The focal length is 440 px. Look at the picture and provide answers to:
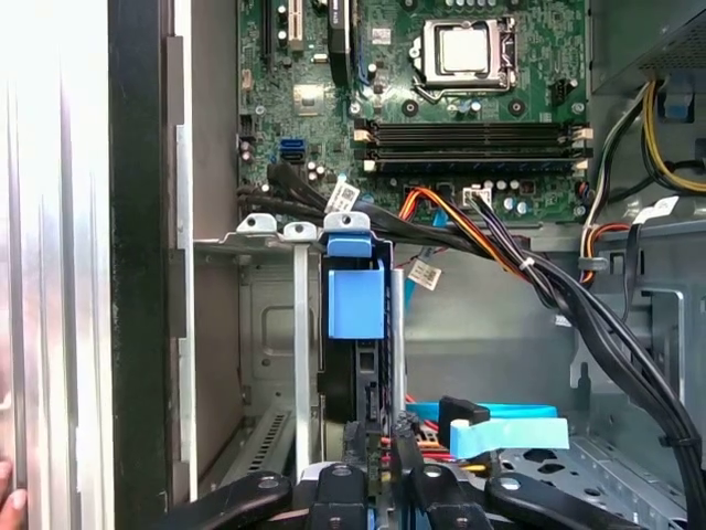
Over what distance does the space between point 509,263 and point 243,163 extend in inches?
7.42

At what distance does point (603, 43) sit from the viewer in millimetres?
301

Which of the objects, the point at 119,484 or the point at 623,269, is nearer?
the point at 119,484

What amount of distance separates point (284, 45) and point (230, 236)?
19.5 centimetres

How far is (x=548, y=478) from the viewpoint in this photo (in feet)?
0.807

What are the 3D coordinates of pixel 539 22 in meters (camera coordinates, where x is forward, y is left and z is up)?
(0.307, -0.133, 0.176)

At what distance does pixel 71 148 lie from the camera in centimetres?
32.4

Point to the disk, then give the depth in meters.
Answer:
[359,330], 0.166 meters

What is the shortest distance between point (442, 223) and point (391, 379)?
0.124 meters

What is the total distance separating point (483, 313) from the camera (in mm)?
325

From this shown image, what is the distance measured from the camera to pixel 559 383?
32.5 centimetres

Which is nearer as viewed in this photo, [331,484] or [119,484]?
[331,484]

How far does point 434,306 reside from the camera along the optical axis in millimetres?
325

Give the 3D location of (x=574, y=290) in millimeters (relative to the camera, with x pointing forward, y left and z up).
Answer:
(237, -121, -11)

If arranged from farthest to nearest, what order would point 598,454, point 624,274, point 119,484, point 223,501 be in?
point 598,454 > point 624,274 > point 119,484 > point 223,501

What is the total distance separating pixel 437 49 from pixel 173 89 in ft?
0.702

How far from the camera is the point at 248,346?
0.319m

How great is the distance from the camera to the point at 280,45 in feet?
0.993
